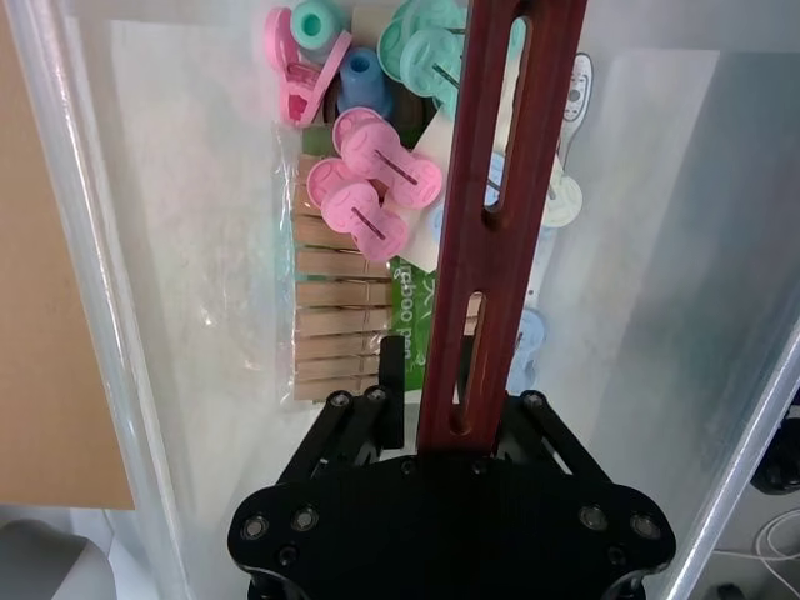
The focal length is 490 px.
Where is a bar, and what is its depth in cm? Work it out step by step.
Pixel: (481, 250)
Opposite edges: (445, 220), (538, 231)
Apparent span = √((538 - 445)² + (231 - 220)²) = 94 px
Physical span ≈ 2.0 cm
Distance from the camera = focal length · physical span / apparent span = 490 · 2.0 / 94 = 10.4 cm
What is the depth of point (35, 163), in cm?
29.8
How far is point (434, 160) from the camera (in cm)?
21.5
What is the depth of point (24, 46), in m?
0.093
